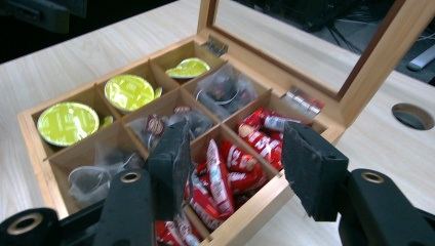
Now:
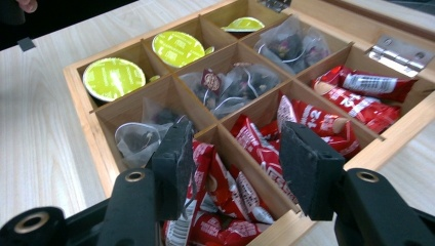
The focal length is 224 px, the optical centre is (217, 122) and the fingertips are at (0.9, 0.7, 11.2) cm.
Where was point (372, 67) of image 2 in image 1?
[285, 110]
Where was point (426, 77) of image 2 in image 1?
[318, 121]
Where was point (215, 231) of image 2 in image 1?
out of view
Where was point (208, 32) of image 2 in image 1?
[157, 75]
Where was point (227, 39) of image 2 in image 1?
[172, 83]
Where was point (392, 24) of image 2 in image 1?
[297, 76]
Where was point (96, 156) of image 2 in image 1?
[49, 202]
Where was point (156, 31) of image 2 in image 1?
[109, 75]
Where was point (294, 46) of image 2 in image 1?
[229, 89]
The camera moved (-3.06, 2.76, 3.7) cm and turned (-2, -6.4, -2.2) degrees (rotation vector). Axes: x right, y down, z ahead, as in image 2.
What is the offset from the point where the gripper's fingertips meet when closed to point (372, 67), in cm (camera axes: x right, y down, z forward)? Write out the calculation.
Match in image 1: (285, 110)
Lens distortion: small
With the camera's turn undone = (285, 110) rotated by (2, 6.4, 2.2) degrees = (314, 105)
Shift in x = 314 - 372 = -58 px
Pixels from centre = 314 - 217 = 97 px
Depth = (focal length · move right - pixels from centre · move ahead) / shift = (224 · (-3.06) - 97 · 3.7) / (-58) = (-685.44 - 358.9) / (-58) = -1044.34 / (-58) = 18.0 cm
Right of the camera ≈ 12.7 cm
Down from the camera ≈ -4.5 cm
From the fingertips = (right, down, depth) - fingertips = (12.7, -4.5, 18.0) - (0.9, 0.7, 11.2) = (11.8, -5.2, 6.8) cm
Between the fingers? no
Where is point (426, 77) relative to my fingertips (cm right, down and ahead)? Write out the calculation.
Match in image 1: (318, 121)
Lens distortion: small
With the camera's turn undone = (318, 121) rotated by (2, 6.4, 2.2) degrees = (350, 117)
Shift in x = 350 - 426 = -76 px
Pixels from centre = 350 - 217 = 133 px
Depth = (focal length · move right - pixels from centre · move ahead) / shift = (224 · (-3.06) - 133 · 3.7) / (-76) = (-685.44 - 492.1) / (-76) = -1177.54 / (-76) = 15.5 cm
Right of the camera ≈ 14.6 cm
Down from the camera ≈ -3.2 cm
From the fingertips = (right, down, depth) - fingertips = (14.6, -3.2, 15.5) - (0.9, 0.7, 11.2) = (13.7, -3.9, 4.3) cm
Between the fingers? no
